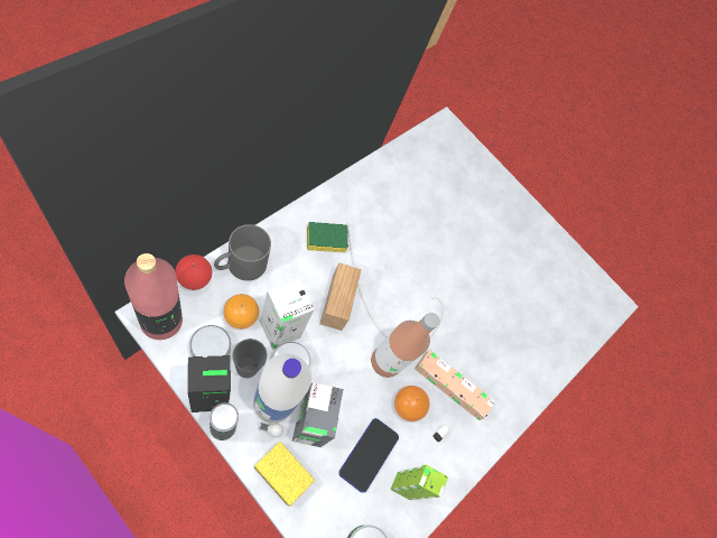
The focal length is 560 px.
Q1. Given the point at column 33, row 294 and the sponge at column 283, row 473, return the one farther from the camera.
A1. The point at column 33, row 294.

Q2. which of the point at column 348, row 233 and the cup at column 249, row 356 does the camera see from farther away
A2. The point at column 348, row 233.

Q3. Quick one: the point at column 260, row 216 or the box at column 455, row 385, which is farther out from the camera?
A3. The point at column 260, row 216.

Q4. Guess how far the point at column 205, row 246 is from the lens. In m, please.
A4. 1.65 m.

